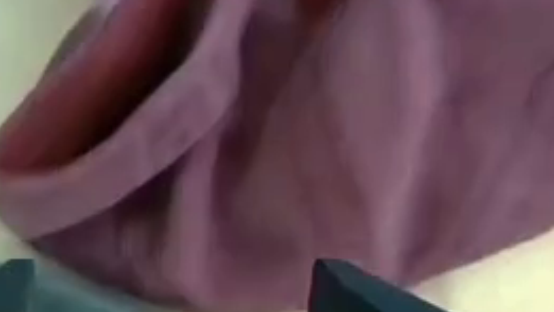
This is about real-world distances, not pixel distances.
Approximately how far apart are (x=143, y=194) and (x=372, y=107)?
0.05 meters

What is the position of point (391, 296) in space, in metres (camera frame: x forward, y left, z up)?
(0.094, -0.014, -0.018)

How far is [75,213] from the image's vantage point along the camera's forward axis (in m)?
0.14

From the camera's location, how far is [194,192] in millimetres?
155

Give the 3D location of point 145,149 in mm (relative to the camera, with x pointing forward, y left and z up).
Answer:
(141, 27, 1)

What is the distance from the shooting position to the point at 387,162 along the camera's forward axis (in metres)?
0.16

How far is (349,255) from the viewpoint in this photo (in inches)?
6.44

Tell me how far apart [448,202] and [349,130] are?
1.27 inches

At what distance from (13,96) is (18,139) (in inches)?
2.51

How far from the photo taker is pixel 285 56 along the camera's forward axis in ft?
0.55

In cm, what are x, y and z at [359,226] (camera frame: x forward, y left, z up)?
(16.2, -1.8, -1.6)

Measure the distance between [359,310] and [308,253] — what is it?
0.232 ft

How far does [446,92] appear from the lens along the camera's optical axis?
167 mm

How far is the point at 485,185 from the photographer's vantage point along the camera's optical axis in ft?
0.57

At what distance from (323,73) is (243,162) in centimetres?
2.7

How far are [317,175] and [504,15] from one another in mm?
52

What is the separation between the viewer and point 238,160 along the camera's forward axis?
0.16 metres

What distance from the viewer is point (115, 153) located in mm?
139
